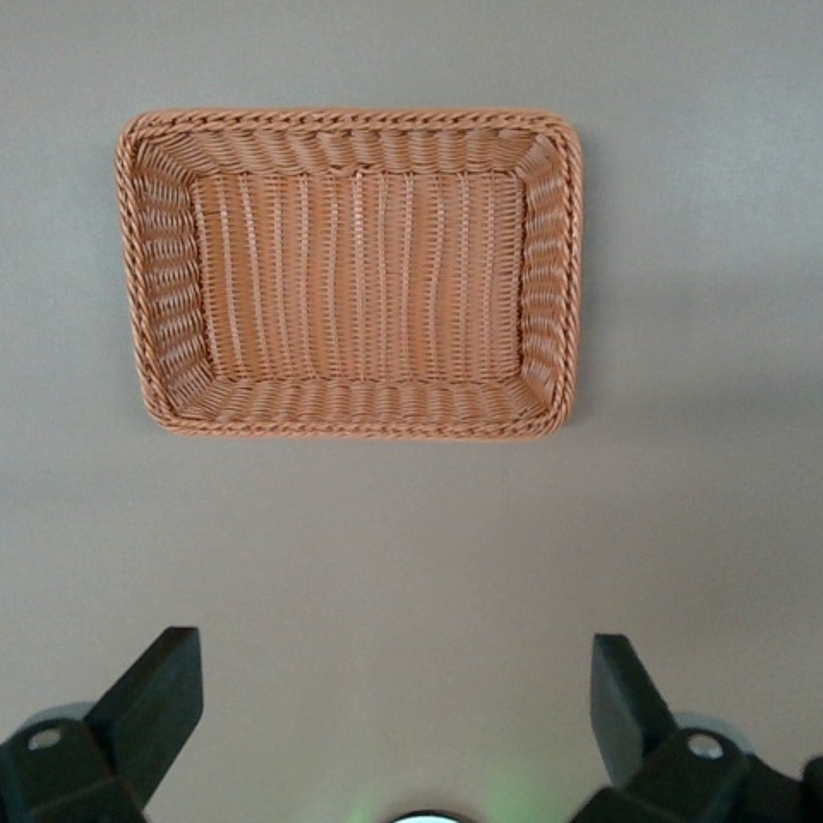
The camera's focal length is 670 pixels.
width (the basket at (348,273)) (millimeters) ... 243
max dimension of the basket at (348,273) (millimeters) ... 343
